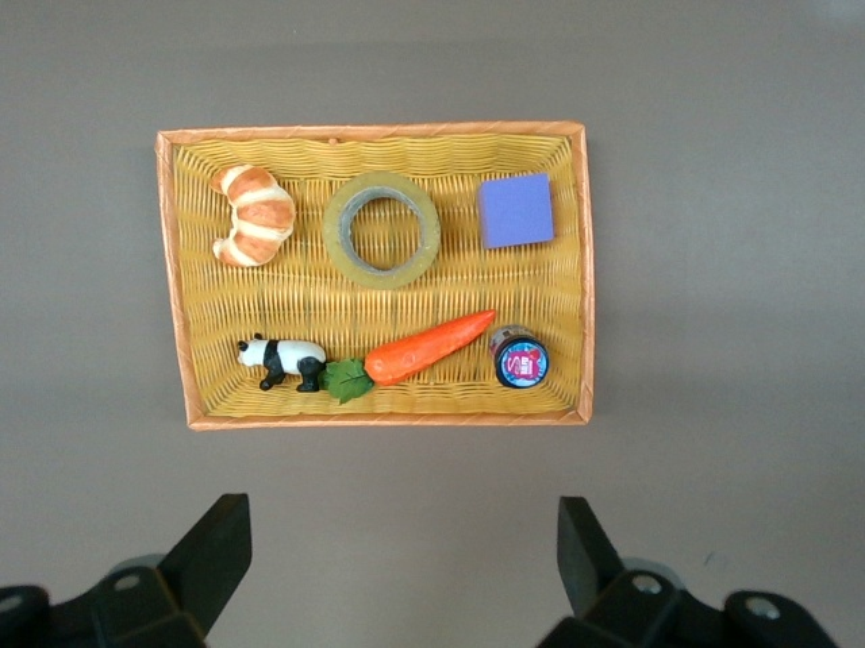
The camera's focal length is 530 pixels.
Query: Please report the left/right offset of the tape at <373, 185> from the gripper.
[A] 5 cm right
[B] 5 cm left
Result: B
Query: Moving forward 55 cm along where it's aimed, does the hand stay short of the croissant at <262, 205>?
[A] No
[B] Yes
Result: A
Query: In the picture from the camera on the wrist, what's the up/down difference between the basket at <295, 297> and the gripper's direction line?
[A] 6 cm up
[B] 6 cm down
Result: A
Query: the move, not forward, that aims the claw at the croissant at <262, 205>?
[A] 15 cm right, 15 cm up
[B] 15 cm left, 15 cm down
[C] 15 cm right, 15 cm down
[D] 15 cm left, 15 cm up
Result: D
